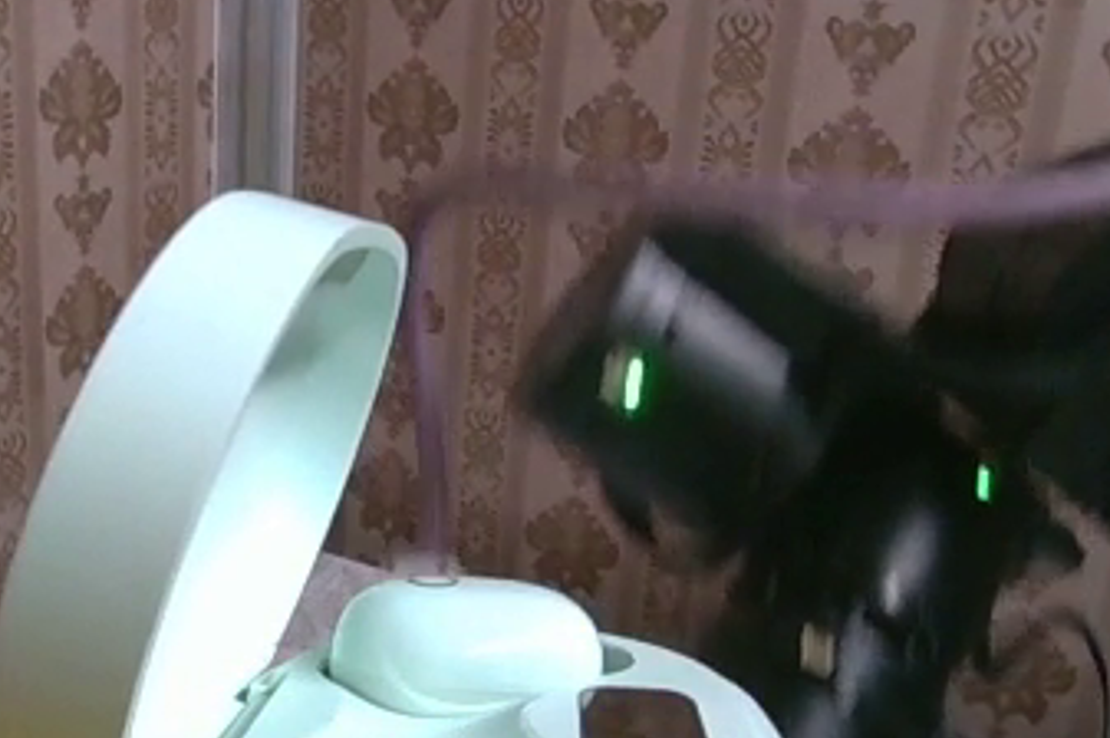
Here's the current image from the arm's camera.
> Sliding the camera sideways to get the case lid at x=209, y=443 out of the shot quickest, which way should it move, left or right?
right
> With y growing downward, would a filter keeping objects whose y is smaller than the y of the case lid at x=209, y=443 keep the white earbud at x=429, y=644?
no
